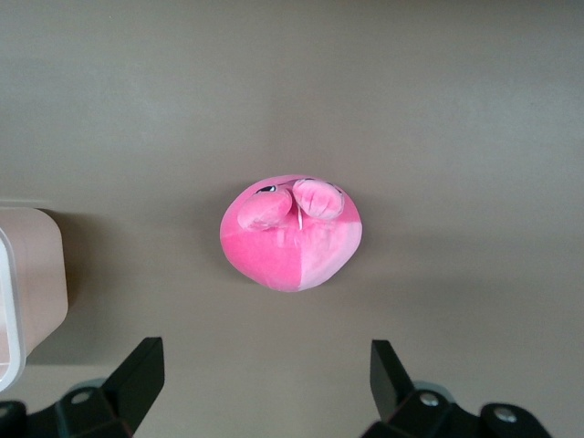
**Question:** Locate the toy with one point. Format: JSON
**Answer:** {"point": [290, 232]}

